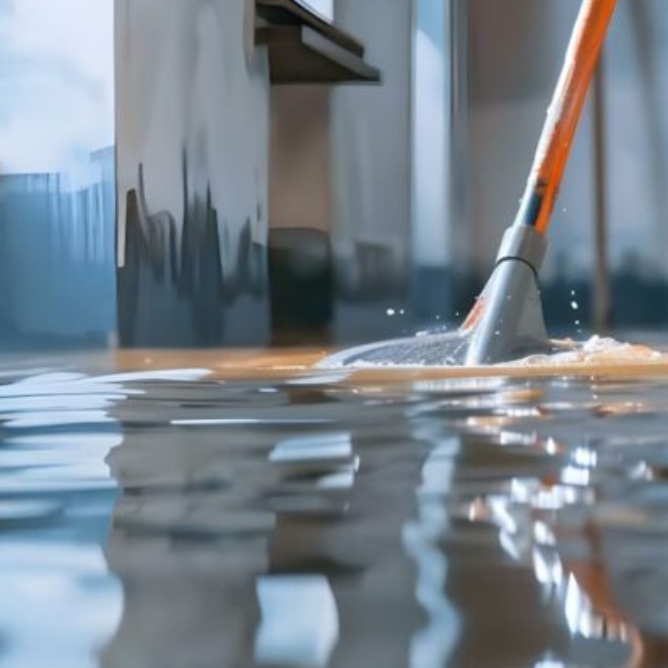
Measured from the camera, the closer of the metal bracket on wall and pixel (44, 135) is pixel (44, 135).
Measured in 3D, the distance from the metal bracket on wall at (309, 44) to pixel (44, 135) is 0.72 m.
As far as I can tell, pixel (498, 135) is 4.94 m from the camera.
